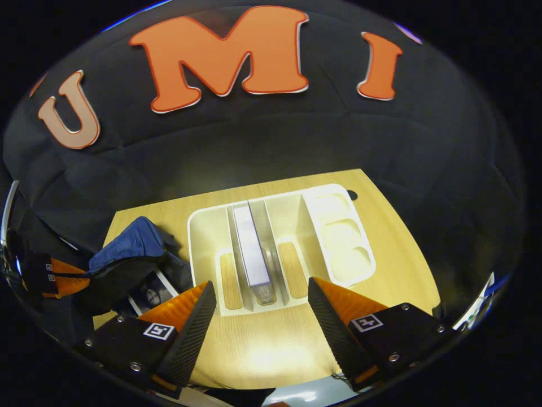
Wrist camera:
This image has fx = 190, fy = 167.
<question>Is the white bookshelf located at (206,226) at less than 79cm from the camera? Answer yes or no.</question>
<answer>Yes</answer>
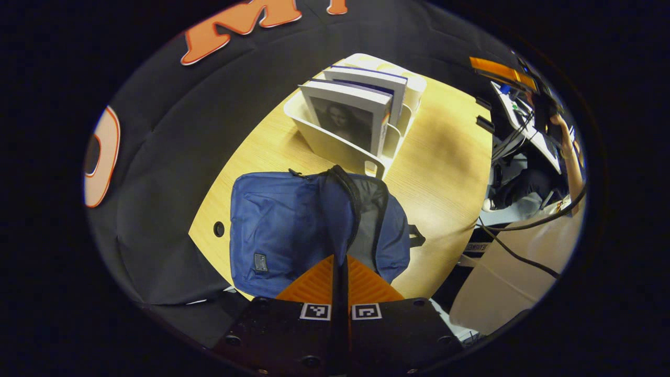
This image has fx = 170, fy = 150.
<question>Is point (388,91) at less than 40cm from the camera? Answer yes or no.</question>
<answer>Yes</answer>
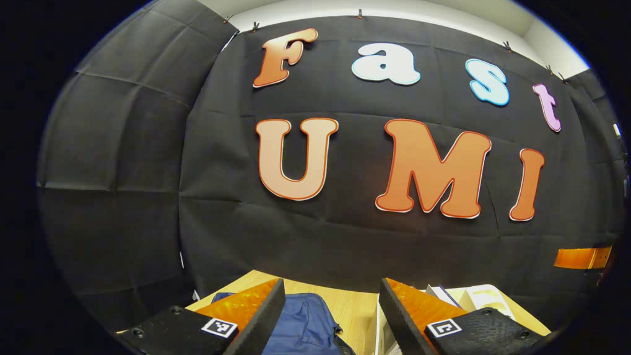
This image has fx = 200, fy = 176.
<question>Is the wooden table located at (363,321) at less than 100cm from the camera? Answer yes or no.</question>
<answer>Yes</answer>
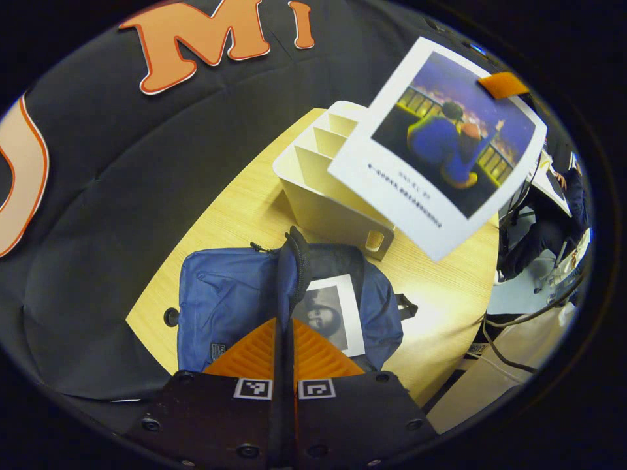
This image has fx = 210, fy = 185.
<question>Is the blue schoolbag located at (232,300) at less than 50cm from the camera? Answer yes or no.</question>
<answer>Yes</answer>
